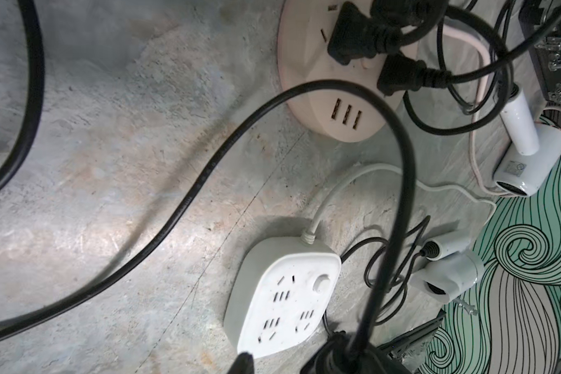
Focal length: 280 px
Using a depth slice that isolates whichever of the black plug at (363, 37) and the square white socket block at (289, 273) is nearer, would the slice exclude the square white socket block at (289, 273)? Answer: yes
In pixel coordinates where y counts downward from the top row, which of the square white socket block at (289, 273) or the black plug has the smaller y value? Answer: the black plug
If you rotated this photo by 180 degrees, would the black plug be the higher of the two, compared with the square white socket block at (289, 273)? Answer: no
